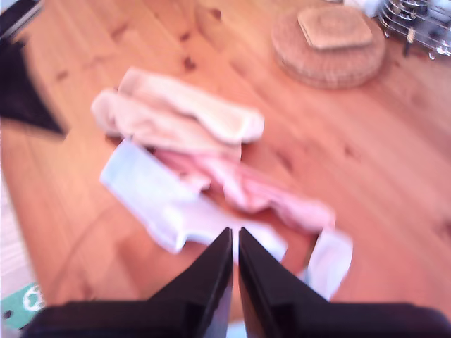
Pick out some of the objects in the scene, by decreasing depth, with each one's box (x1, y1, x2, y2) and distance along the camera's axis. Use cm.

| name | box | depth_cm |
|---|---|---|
| metal wire basket | [378, 0, 451, 60] | 52.7 |
| square cork coaster | [297, 6, 373, 50] | 50.4 |
| round cork trivet | [272, 11, 385, 89] | 48.5 |
| beige sock | [118, 68, 264, 144] | 40.9 |
| green patterned object | [1, 283, 44, 330] | 32.8 |

